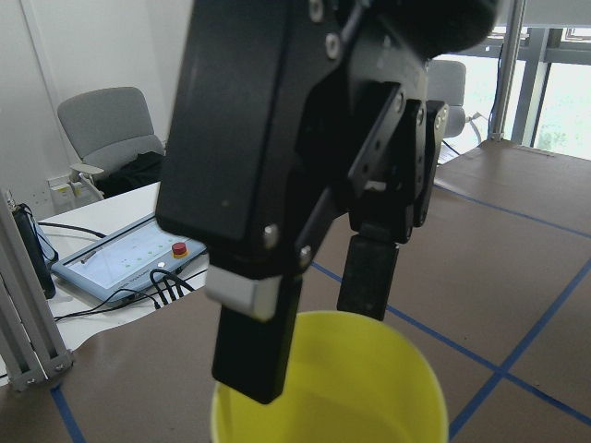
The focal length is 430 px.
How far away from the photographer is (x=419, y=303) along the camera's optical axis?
24.44 inches

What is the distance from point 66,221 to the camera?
1105mm

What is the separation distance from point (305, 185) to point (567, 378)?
1.730 feet

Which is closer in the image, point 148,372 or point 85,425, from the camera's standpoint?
point 85,425

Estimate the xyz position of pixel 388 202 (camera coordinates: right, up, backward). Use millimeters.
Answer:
(40, 9, -183)

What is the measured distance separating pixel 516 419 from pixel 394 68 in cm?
45.5

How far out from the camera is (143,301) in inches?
31.73

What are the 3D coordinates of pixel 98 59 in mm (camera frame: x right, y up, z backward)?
(-1020, 848, -2213)

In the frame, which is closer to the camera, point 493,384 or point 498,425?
point 498,425

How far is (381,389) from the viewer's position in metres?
0.177

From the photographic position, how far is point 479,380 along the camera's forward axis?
496mm

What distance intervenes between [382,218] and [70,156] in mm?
2450

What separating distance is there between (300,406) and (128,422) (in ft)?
1.226

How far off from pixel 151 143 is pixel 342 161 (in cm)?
223.8

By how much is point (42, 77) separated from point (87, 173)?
2.124 ft

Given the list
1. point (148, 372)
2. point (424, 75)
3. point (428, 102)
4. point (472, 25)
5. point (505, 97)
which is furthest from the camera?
point (505, 97)

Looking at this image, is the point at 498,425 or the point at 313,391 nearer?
the point at 313,391

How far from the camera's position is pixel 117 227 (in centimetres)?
106.6

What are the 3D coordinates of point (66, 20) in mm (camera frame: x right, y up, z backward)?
(-1107, 978, -2057)

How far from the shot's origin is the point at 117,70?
7.536ft

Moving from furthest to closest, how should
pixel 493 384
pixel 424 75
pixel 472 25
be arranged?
pixel 493 384
pixel 424 75
pixel 472 25

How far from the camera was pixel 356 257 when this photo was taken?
0.648 ft

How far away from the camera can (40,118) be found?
2.116m
